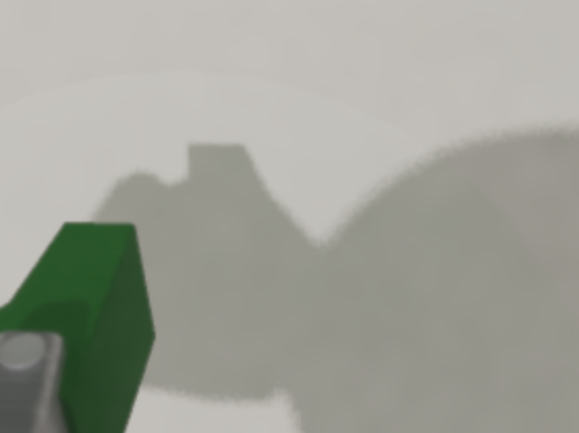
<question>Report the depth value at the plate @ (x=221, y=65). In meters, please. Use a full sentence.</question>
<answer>From the lens, the plate @ (x=221, y=65) is about 0.162 m away.</answer>
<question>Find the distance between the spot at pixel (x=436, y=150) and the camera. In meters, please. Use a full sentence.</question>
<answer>Measured from the camera, the spot at pixel (x=436, y=150) is 0.164 m away.</answer>
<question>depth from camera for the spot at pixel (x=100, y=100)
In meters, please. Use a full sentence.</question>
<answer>The distance from the camera to the spot at pixel (x=100, y=100) is 0.167 m.</answer>
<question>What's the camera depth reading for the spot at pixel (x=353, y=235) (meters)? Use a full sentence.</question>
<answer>The spot at pixel (x=353, y=235) sits 0.173 m from the camera.</answer>
